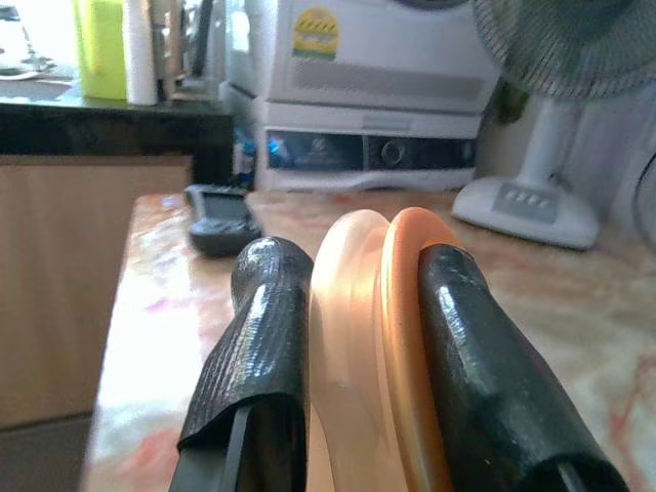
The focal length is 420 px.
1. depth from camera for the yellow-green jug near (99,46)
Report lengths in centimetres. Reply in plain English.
That's 84.5 centimetres.
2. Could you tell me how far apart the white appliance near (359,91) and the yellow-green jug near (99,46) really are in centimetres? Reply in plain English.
Just about 55.1 centimetres.
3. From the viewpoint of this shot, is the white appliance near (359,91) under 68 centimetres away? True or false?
false
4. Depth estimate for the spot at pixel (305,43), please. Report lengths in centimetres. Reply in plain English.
It's about 75.1 centimetres away.
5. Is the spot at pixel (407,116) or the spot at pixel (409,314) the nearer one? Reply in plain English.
The spot at pixel (409,314) is nearer the lens.
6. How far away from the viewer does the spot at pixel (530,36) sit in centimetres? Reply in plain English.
That's 61.8 centimetres.
